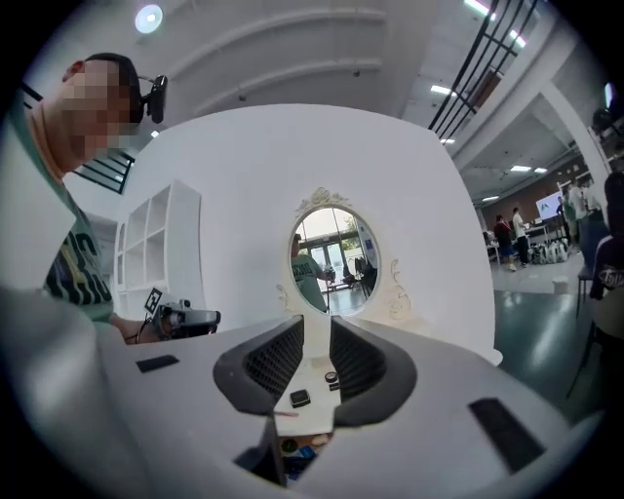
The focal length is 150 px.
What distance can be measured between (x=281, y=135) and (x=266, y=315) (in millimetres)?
1173

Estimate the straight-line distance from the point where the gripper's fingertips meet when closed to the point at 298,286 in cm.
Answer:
65.3

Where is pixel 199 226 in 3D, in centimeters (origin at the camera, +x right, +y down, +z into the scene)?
(-81.3, -13.5, 87.5)

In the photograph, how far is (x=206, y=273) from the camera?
80.4cm

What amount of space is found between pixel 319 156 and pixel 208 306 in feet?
3.80

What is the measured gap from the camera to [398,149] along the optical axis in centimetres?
78.7

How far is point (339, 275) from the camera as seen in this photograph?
29.13 inches

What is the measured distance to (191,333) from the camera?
21.9cm

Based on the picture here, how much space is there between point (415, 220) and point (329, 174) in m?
0.54

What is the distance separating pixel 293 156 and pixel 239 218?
519 millimetres

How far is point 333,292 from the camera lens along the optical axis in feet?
2.38

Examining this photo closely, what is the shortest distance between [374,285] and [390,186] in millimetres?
546

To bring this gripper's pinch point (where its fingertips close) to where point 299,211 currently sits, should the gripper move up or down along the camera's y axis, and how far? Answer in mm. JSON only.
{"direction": "up", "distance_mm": 233}

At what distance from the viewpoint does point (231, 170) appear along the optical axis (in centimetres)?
89.5

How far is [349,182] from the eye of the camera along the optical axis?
29.79 inches

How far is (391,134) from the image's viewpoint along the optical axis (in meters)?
0.82

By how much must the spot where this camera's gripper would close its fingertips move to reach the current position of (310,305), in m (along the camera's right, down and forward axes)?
(-0.016, 0.250, 0.606)

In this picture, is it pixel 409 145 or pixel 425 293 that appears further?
pixel 409 145

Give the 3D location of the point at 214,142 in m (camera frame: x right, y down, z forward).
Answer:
(-0.870, -0.889, 0.964)

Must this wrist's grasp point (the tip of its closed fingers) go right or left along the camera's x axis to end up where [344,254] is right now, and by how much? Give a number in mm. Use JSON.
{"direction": "right", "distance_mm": 161}

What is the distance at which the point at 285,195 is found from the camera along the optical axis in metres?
0.81

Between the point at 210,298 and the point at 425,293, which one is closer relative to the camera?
the point at 425,293

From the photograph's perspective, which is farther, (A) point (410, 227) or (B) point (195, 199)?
(B) point (195, 199)

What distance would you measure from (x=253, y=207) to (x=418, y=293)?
103.5 centimetres

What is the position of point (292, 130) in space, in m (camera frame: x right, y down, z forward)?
(-0.159, -0.835, 0.894)
